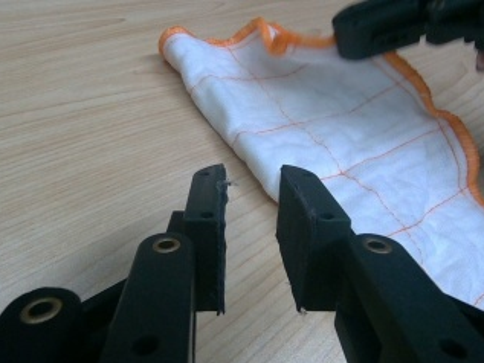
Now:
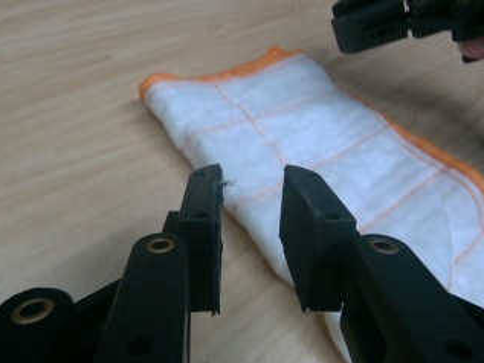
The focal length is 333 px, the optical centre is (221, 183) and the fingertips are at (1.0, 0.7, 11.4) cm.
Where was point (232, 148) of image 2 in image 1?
[241, 95]
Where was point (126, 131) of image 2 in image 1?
[142, 78]
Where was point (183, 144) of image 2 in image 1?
[196, 88]
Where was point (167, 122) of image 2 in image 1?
[182, 70]
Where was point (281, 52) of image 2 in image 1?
[280, 27]
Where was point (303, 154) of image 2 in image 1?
[303, 110]
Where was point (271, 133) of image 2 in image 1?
[274, 91]
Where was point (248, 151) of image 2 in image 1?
[254, 100]
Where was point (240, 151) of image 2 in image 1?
[247, 98]
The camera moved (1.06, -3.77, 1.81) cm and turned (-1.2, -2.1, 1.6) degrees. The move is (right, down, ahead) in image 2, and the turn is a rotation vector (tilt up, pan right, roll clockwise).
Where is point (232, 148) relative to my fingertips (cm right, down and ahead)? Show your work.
Match in image 1: (241, 95)
Lens distortion: small
Corrected for the turn = (241, 95) rotated by (1.2, 2.1, -1.6) degrees = (251, 87)
Shift in y = 87 − 148 = -61 px
Pixels from centre = 87 − 183 = -96 px
Depth = (focal length × move down − pixels from centre × move ahead) / shift = (333 × (-3.77) − (-96) × 1.81) / (-61) = (-1255.41 − (-173.76)) / (-61) = -1081.65 / (-61) = 17.7 cm
Right of the camera = (x − centre x) × depth / focal length = (232 − 221) × 17.7 / 333 = 0.6 cm
Down from the camera = (y − centre y) × depth / focal length = (148 − 183) × 17.7 / 333 = -1.9 cm
Offset = (right, down, depth) − fingertips = (0.6, -1.9, 17.7) − (1.0, 0.7, 11.4) = (-0.4, -2.6, 6.3) cm
Between the fingers? no
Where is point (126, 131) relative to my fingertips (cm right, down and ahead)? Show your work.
Match in image 1: (142, 78)
Lens distortion: small
Corrected for the turn = (142, 78) rotated by (1.2, 2.1, -1.6) degrees = (151, 73)
Shift in y = 73 − 131 = -58 px
Pixels from centre = 73 − 183 = -110 px
Depth = (focal length × move down − pixels from centre × move ahead) / shift = (333 × (-3.77) − (-110) × 1.81) / (-58) = (-1255.41 − (-199.1)) / (-58) = -1056.31 / (-58) = 18.2 cm
Right of the camera = (x − centre x) × depth / focal length = (126 − 221) × 18.2 / 333 = -5.2 cm
Down from the camera = (y − centre y) × depth / focal length = (131 − 183) × 18.2 / 333 = -2.8 cm
Offset = (right, down, depth) − fingertips = (-5.2, -2.8, 18.2) − (1.0, 0.7, 11.4) = (-6.2, -3.5, 6.8) cm
Between the fingers? no
